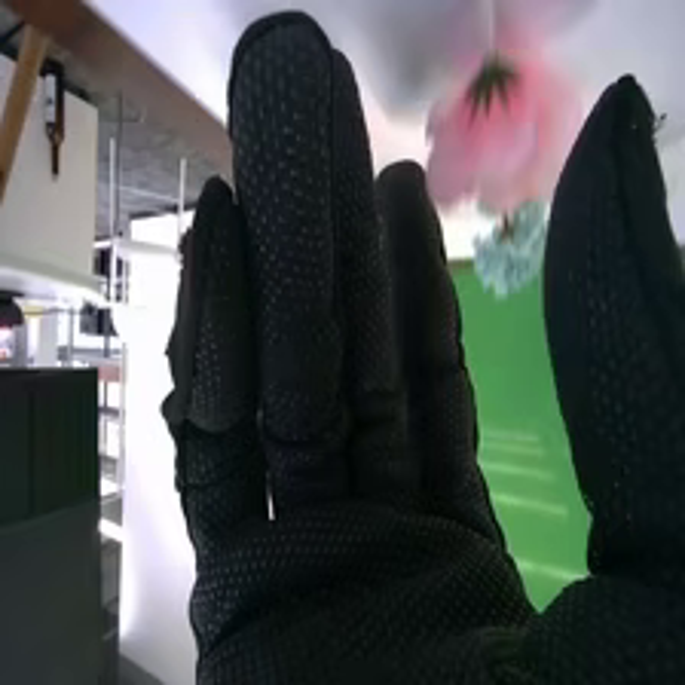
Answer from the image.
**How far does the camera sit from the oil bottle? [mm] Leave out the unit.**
Not in view

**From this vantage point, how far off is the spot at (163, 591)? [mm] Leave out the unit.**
3028

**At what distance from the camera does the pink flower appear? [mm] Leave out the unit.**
102

